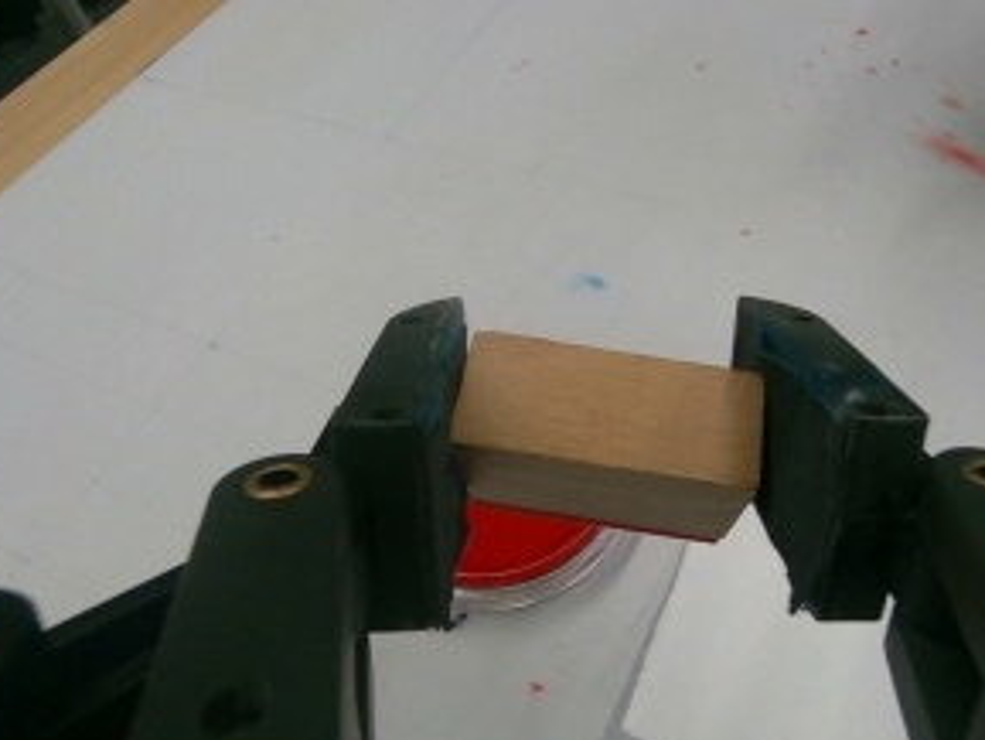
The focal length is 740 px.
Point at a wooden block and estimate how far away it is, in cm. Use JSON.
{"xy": [604, 434], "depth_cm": 8.9}
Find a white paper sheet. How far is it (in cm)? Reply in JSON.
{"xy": [765, 704], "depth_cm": 18.1}
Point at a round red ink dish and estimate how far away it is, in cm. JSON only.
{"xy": [533, 554], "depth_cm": 19.5}
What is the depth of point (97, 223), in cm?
31.0
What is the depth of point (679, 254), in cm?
26.6
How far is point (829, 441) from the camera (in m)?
0.077
